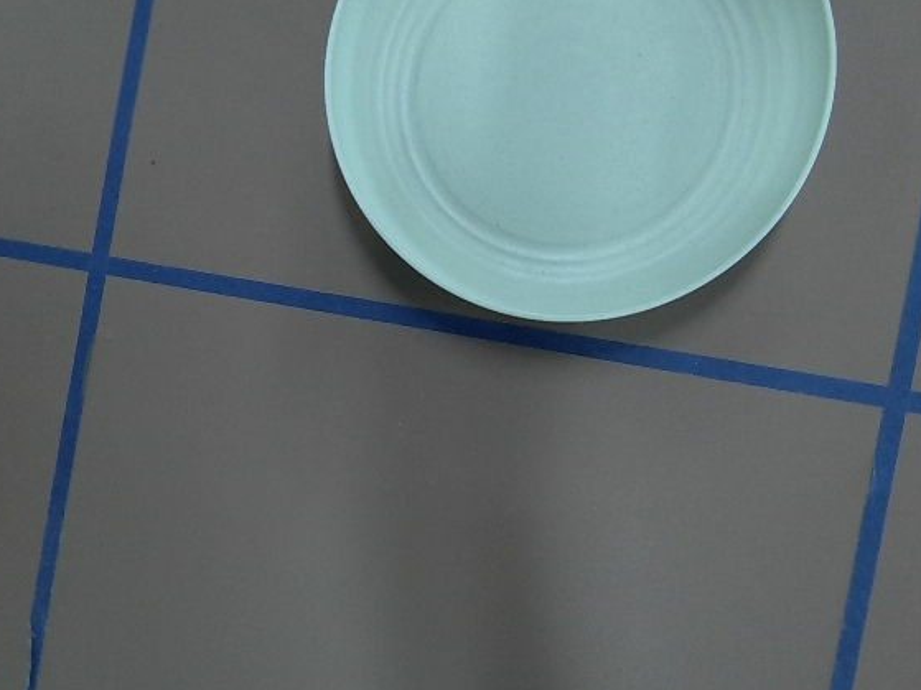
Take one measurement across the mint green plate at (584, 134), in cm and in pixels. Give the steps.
Physical size ≈ 22.0 cm
Edges: (331, 144), (821, 144)
Size in the image = 821 - 331 = 490 px
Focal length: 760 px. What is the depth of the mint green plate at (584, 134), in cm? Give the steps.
Depth = focal length * physical size / size in the image = 760 * 22.0 / 490 = 34.1 cm
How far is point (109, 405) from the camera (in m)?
0.408
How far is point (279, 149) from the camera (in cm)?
39.4
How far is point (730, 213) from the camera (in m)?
0.348
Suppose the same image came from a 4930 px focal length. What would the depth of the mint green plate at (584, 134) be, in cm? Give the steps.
Depth = focal length * physical size / size in the image = 4930 * 22.0 / 490 = 221.3 cm
